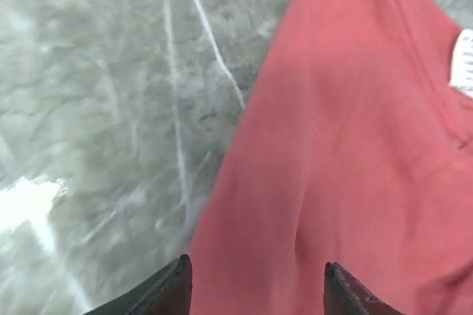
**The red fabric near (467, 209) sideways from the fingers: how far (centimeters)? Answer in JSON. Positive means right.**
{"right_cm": 11.0}

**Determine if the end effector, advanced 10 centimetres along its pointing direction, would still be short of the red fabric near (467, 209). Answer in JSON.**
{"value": false}

